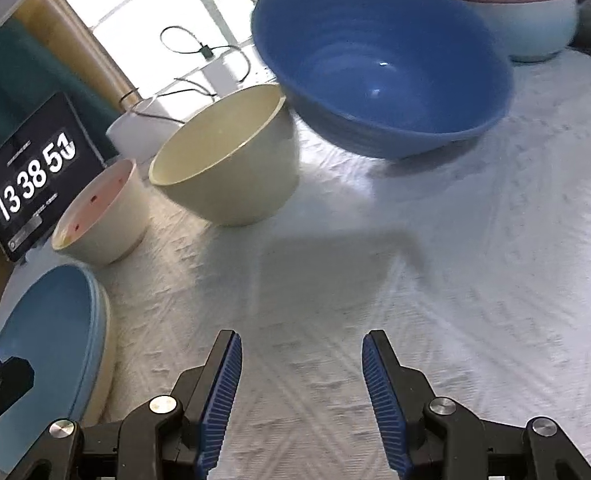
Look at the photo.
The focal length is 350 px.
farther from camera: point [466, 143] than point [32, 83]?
no
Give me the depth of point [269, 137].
about 21.0 cm
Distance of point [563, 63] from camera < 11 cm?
no
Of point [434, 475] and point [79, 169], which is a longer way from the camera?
point [79, 169]
